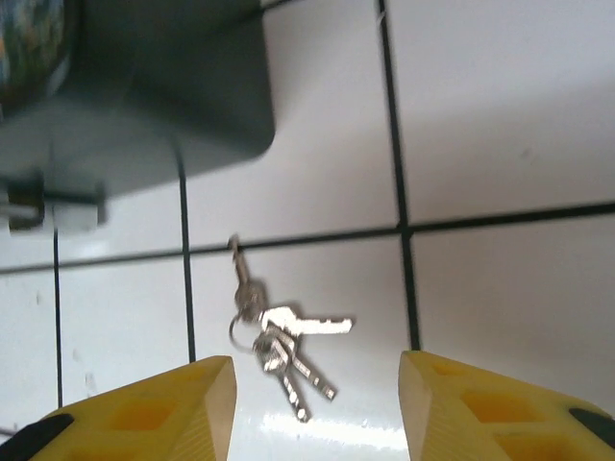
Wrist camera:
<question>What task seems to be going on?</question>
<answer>The gripper seems to be about to pick up a bunch of keys from the tiled floor.</answer>
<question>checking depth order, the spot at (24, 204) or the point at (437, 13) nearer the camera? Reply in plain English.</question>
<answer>Checking the spot at (24, 204) against the point at (437, 13), the one with less depth is the point at (437, 13).</answer>
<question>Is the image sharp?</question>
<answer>No, the image is rather soft and blurry.</answer>
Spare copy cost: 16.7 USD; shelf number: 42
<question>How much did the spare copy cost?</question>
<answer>The spare copy cost 16.7 USD.</answer>
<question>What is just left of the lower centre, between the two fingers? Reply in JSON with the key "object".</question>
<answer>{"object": "bunch of keys on a ring"}</answer>
